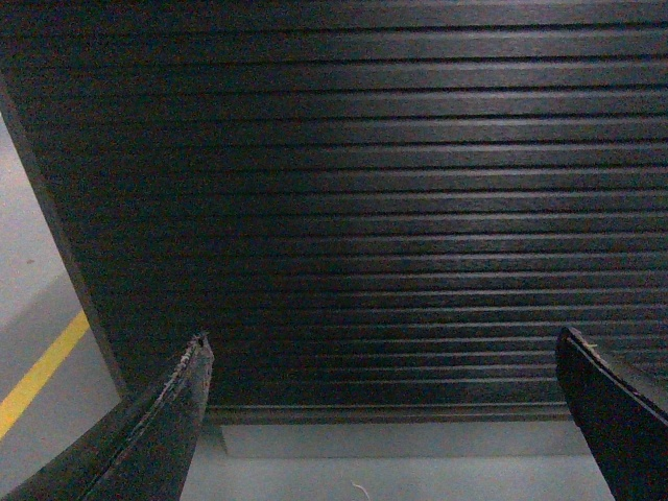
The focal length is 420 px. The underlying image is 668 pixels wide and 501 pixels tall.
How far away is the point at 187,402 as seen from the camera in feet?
0.282

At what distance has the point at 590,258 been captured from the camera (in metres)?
0.418

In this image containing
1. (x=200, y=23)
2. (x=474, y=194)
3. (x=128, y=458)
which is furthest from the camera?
(x=474, y=194)

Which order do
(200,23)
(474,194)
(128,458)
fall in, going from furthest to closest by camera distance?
(474,194) → (200,23) → (128,458)

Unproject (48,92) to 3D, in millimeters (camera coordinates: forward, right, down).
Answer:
(341, -242, -137)

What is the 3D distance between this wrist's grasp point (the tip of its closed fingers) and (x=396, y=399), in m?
0.455

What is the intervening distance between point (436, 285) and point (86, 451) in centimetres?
40.6

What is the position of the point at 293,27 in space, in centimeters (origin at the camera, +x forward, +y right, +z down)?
(31.5, -3.7, -17.5)

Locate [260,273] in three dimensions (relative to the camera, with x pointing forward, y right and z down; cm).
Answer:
(43.6, -8.6, 1.6)

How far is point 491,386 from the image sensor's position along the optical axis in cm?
52.4

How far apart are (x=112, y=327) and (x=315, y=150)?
30.1 centimetres

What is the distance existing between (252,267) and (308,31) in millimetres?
226

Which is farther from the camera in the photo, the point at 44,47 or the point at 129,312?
the point at 129,312

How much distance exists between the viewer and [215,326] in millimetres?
459

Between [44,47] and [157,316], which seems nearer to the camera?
[44,47]

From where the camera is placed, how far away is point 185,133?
13.99 inches

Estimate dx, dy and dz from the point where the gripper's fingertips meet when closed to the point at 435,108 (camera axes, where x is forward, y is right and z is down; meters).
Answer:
(0.245, 0.068, -0.147)

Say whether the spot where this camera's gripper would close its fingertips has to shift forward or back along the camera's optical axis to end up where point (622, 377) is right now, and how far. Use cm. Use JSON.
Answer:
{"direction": "back", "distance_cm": 2.3}

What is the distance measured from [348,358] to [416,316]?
94 mm

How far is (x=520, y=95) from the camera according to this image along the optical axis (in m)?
0.339

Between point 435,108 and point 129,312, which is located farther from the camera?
point 129,312

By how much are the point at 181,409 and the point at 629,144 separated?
41.3 cm

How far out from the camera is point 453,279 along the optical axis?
1.444 feet

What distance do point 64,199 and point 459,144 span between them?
0.364 meters

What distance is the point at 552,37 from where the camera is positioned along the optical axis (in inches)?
12.69

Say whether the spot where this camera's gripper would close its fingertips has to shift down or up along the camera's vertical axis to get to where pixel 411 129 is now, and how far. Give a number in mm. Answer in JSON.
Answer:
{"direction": "up", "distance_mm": 133}

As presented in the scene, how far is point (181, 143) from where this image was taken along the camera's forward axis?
360 millimetres
